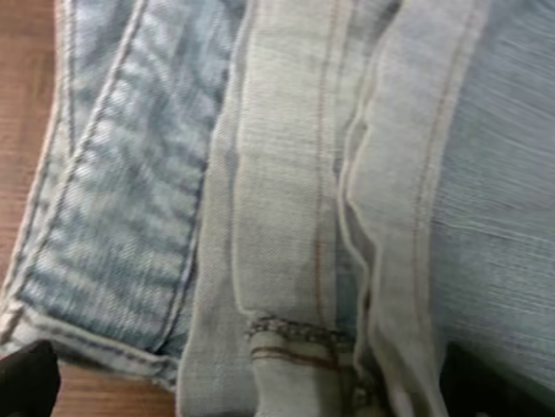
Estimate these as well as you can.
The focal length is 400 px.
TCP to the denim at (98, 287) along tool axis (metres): 0.03
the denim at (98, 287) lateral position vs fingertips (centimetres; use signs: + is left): 5
